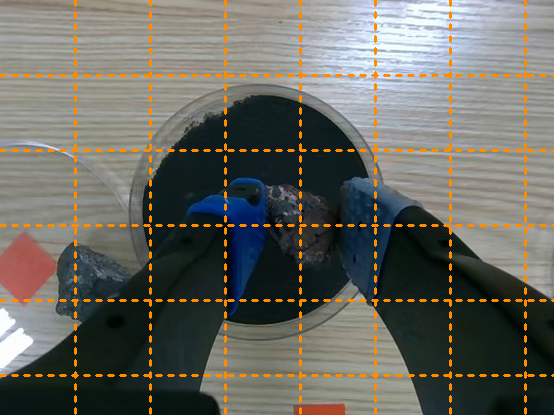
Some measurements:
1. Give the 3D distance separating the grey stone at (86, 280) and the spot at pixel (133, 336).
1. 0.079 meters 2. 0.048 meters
1
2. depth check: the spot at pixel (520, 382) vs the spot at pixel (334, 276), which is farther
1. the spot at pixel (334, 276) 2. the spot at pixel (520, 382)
1
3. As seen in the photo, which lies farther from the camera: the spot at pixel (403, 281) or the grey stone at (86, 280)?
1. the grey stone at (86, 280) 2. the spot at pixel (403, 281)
1
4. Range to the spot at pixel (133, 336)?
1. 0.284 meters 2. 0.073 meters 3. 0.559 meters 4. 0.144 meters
2
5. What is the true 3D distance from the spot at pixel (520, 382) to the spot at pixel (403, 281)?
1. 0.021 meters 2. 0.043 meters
2
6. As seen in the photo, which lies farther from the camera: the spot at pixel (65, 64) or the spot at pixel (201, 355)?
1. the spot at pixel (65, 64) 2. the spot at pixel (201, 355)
1
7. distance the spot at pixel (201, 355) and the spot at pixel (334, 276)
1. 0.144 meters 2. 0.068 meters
2
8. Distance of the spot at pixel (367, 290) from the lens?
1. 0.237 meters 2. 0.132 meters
2
